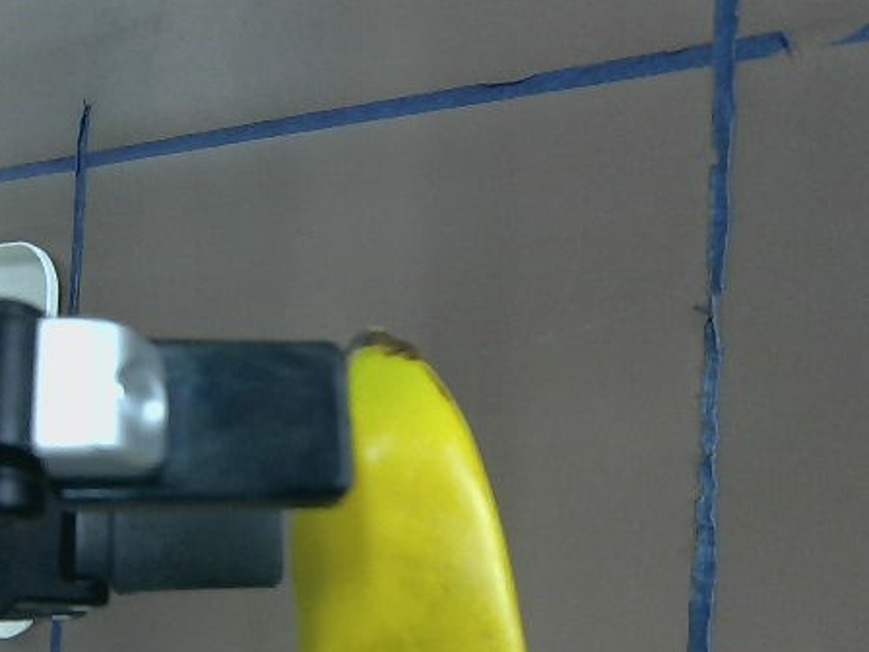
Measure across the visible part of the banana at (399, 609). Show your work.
True size ≈ 3.2 cm
Opposite edges: (299, 618), (514, 599)
Size in pixels = sqrt((514 - 299)^2 + (618 - 599)^2) = 216 px
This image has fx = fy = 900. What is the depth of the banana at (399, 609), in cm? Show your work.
Depth = focal length * true size / size in pixels = 900 * 3.2 / 216 = 13.3 cm
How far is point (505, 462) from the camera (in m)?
0.427
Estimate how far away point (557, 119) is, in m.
0.419
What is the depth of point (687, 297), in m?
0.385
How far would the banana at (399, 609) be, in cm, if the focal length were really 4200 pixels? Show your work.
Depth = focal length * true size / size in pixels = 4200 * 3.2 / 216 = 62.2 cm
